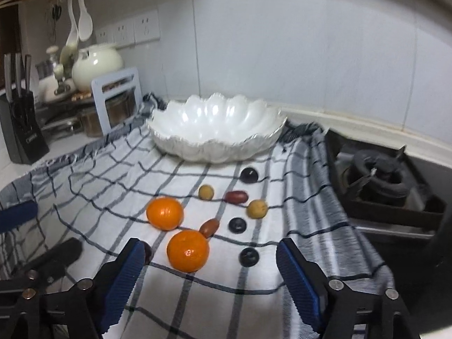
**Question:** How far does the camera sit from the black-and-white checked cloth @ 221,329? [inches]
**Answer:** about 6.5 inches

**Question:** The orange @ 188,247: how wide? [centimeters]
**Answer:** about 4.5 centimeters

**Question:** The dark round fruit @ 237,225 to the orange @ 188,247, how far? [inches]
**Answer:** about 2.8 inches

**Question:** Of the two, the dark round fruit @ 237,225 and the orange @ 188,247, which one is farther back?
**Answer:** the dark round fruit

